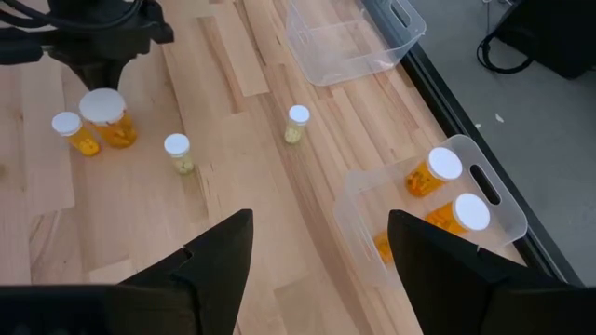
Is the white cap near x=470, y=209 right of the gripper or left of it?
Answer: right
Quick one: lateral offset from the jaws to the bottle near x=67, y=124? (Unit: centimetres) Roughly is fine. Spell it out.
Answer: twenty-six centimetres to the left
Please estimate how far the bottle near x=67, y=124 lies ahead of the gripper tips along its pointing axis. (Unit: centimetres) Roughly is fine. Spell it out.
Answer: twenty-two centimetres
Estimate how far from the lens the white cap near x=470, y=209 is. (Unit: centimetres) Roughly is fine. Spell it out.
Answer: thirty-five centimetres
